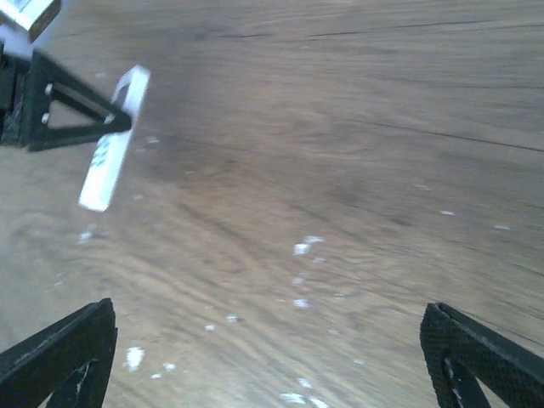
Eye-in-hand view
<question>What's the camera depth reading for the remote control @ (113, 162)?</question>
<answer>286 mm</answer>
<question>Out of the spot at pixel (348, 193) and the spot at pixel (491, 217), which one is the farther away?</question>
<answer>The spot at pixel (348, 193)</answer>
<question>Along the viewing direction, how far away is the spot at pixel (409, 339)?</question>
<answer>220 mm</answer>
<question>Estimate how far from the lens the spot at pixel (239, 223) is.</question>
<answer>305 mm</answer>
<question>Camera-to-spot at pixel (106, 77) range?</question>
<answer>477 mm</answer>
